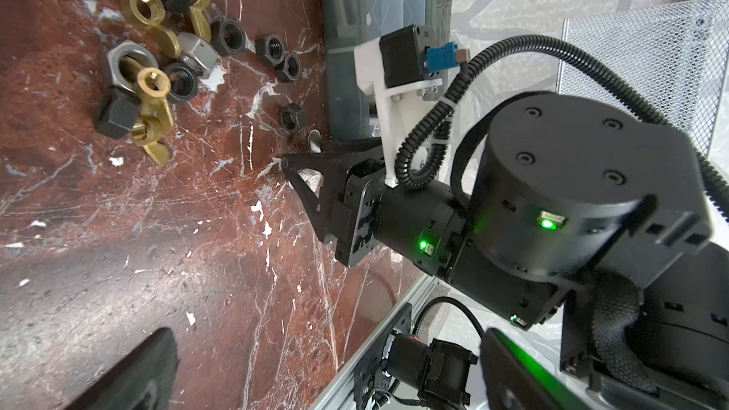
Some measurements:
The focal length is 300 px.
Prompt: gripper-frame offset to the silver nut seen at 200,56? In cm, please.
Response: 7.4 cm to the left, then 6.7 cm up, then 12.0 cm forward

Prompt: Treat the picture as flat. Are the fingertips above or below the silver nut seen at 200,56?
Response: below

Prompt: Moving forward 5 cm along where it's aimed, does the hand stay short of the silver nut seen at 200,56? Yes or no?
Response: yes

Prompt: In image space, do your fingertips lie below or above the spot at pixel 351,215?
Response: below

